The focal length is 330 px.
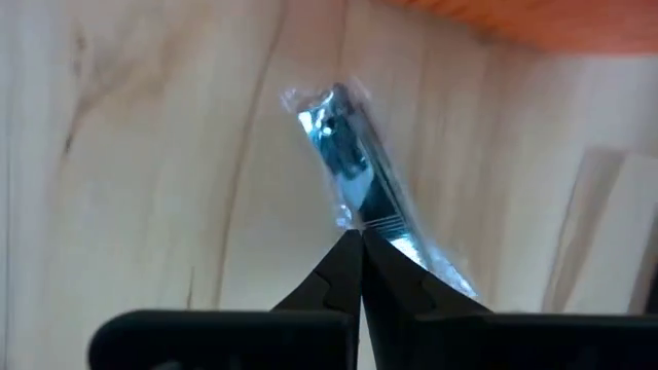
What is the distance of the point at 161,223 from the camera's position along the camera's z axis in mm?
104

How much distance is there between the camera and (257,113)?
0.10 metres

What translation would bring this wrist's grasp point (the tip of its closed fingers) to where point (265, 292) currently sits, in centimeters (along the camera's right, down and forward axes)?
(-3.2, 1.7, 0.3)

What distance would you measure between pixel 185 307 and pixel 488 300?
0.11 metres

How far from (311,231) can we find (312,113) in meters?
0.04

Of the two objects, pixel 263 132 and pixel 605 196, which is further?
pixel 605 196

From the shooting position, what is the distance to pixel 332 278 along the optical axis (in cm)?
7.1

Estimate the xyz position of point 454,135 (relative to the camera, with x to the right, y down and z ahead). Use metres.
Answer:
(0.044, -0.018, 0.115)

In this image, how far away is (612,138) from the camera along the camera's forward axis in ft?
0.41

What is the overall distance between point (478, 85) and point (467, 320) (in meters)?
0.10

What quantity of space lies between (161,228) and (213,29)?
63mm

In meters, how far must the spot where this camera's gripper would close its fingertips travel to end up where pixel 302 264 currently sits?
0.02

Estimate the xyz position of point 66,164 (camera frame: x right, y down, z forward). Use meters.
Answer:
(-0.077, -0.006, 0.097)

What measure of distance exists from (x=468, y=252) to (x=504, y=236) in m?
0.01

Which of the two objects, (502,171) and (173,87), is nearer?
(173,87)

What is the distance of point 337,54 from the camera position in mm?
105

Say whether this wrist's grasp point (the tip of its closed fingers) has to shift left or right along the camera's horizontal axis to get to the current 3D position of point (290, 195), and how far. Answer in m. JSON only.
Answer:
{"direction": "left", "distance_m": 0.023}

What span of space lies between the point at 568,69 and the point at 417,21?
0.06 metres

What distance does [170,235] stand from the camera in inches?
4.13

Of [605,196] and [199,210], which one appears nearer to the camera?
[199,210]

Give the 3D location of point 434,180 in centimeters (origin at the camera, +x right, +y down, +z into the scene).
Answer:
(3.7, -0.2, 11.6)

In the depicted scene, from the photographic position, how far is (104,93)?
0.10m

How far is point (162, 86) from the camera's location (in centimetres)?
9.9

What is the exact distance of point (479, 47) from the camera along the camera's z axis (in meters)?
0.11

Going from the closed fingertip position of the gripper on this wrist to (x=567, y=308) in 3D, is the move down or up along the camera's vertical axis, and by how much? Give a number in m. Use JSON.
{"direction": "down", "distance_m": 0.031}
